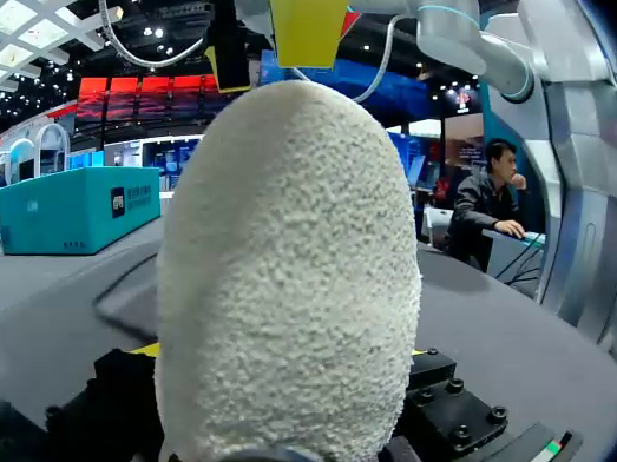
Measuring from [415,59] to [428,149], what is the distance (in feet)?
6.40

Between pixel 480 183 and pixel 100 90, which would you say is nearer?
pixel 480 183

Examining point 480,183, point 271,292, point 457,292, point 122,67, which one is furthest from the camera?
point 122,67

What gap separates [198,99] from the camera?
4514 millimetres

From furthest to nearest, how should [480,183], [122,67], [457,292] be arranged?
[122,67]
[480,183]
[457,292]

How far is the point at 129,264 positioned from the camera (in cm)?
26.9

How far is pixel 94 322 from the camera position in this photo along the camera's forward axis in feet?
0.46

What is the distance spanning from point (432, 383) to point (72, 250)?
1.524ft

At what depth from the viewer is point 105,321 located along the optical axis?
0.478 ft

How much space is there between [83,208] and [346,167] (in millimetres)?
405

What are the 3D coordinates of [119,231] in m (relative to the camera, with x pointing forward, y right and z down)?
(0.374, -0.354, -0.006)

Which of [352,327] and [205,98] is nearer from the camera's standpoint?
[352,327]

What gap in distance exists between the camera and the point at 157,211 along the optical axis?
23.25 inches

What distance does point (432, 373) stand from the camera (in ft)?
0.21

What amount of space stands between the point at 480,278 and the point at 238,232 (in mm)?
379

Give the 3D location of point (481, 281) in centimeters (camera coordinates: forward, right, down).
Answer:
(29.4, 25.4, 6.6)

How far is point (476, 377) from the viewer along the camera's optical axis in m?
0.12

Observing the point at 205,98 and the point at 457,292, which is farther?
the point at 205,98

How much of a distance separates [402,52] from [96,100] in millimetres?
6581

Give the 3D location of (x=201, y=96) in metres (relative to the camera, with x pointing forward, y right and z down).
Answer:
(4.511, -2.242, -3.005)

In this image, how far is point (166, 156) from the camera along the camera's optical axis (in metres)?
4.44

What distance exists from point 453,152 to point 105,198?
5251 millimetres

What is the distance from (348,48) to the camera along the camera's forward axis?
157.83 inches
